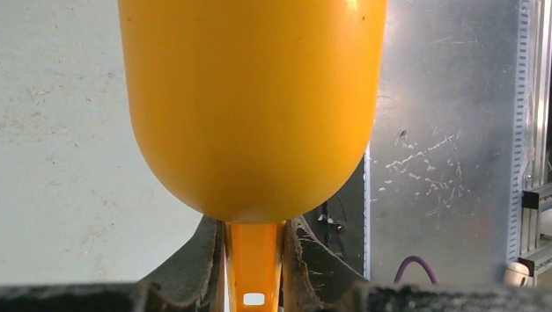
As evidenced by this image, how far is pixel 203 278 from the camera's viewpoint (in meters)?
0.078

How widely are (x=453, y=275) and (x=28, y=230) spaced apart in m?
0.550

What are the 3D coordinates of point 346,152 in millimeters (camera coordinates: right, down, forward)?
(14, -1, 77)

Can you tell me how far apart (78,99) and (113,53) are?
0.145 ft

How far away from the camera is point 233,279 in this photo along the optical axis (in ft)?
0.272

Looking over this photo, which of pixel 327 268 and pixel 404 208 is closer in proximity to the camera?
pixel 327 268

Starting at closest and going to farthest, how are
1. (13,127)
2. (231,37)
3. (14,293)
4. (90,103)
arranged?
(14,293) → (231,37) → (13,127) → (90,103)

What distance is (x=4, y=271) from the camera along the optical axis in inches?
10.13

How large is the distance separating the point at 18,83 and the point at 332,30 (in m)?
0.268

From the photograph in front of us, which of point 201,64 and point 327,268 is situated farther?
point 327,268

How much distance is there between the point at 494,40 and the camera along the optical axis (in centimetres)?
57.2

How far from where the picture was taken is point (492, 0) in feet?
1.842

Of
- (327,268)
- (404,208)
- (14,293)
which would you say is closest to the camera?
(14,293)

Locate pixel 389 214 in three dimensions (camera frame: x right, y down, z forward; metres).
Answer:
(0.141, 0.074, 0.473)

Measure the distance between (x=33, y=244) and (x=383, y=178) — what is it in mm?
364

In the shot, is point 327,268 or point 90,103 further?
point 90,103

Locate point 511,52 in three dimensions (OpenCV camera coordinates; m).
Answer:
(0.365, -0.161, 0.600)

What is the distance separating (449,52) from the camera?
51.4cm

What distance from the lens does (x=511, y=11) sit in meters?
0.590

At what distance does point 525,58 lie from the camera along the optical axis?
0.627 meters

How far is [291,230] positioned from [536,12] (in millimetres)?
721

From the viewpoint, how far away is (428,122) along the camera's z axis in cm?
50.1

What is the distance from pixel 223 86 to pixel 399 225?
46.2 cm
